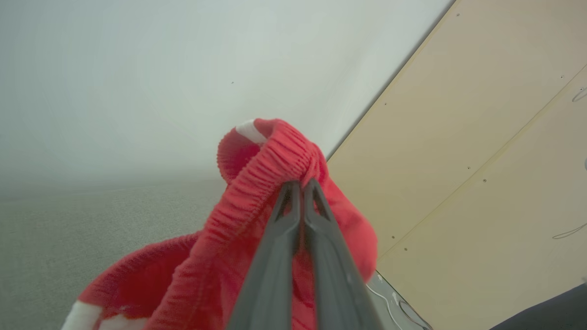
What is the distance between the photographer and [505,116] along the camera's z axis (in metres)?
0.765

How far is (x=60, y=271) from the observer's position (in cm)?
26.3

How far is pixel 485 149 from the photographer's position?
2.609 feet

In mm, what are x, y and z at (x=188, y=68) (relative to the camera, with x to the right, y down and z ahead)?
(-226, -209, 513)

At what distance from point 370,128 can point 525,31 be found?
0.572 meters

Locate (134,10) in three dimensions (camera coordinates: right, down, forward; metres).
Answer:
(-0.260, -0.253, 0.383)

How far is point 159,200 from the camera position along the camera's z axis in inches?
18.31

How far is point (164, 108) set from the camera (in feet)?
1.743

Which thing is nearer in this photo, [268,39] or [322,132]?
[268,39]

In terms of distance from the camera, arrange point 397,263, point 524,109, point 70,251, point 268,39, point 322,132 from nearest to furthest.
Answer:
point 70,251 < point 268,39 < point 524,109 < point 397,263 < point 322,132

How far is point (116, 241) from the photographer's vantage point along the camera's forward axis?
337 mm

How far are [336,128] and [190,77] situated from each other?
31.41 inches

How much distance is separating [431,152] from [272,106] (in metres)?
0.611

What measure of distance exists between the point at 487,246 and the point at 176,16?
1109 mm

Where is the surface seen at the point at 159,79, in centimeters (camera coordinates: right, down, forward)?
(-27.4, -17.5, 48.3)

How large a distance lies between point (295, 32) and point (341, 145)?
0.652 metres

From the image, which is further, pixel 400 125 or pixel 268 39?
pixel 400 125

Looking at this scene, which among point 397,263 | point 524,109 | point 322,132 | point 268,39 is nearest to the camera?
point 268,39

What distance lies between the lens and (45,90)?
14.08 inches

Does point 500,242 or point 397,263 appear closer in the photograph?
point 500,242

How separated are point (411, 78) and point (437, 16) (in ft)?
0.819

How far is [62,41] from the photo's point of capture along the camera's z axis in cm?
34.1

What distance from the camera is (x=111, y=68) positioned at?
0.410 meters
